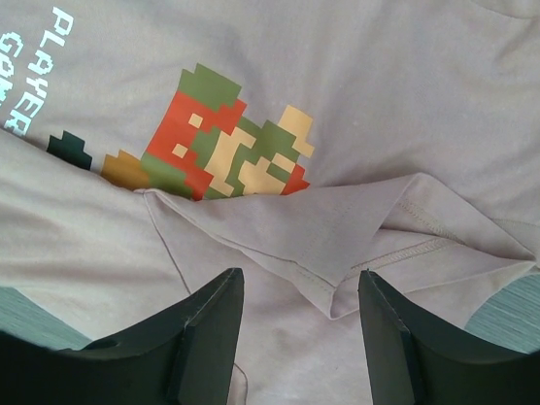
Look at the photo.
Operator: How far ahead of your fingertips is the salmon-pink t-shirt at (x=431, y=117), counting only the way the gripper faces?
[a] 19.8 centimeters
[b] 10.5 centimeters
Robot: b
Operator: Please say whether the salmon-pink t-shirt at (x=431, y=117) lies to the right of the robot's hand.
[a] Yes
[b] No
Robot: a
